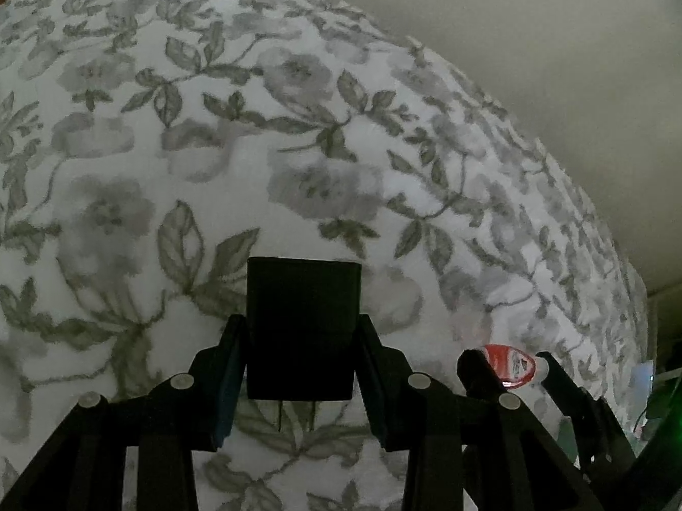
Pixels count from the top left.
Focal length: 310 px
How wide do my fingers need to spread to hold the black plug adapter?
0.037 m.
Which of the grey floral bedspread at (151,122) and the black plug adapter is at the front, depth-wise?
The black plug adapter.
